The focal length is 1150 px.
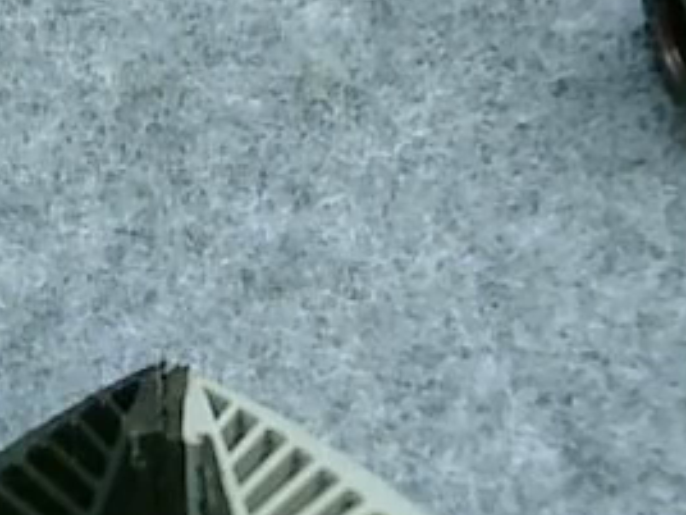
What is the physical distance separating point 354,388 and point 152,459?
2.6 cm

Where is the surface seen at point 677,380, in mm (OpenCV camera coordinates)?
(36, 13, 130)

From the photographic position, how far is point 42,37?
5.20 inches

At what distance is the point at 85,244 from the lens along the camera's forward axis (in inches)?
5.14

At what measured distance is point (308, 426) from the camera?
129mm

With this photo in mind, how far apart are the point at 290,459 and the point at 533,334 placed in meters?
0.036

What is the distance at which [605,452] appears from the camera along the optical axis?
129 millimetres

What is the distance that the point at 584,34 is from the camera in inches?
5.23

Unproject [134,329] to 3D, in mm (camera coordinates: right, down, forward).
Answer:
(-24, 8, 130)

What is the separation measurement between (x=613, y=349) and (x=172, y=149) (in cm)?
5.4

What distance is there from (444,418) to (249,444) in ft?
0.095

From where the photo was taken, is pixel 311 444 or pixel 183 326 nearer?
pixel 311 444

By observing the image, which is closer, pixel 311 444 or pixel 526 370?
pixel 311 444

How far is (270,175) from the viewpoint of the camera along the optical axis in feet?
0.431

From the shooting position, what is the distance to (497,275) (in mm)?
131

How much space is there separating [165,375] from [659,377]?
0.176ft

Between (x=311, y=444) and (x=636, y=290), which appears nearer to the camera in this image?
(x=311, y=444)

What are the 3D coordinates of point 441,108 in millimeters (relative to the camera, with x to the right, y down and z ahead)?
(11, -17, 132)

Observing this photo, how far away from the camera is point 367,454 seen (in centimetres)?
12.9

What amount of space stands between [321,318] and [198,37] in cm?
3.5

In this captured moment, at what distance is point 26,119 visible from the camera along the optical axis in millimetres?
131
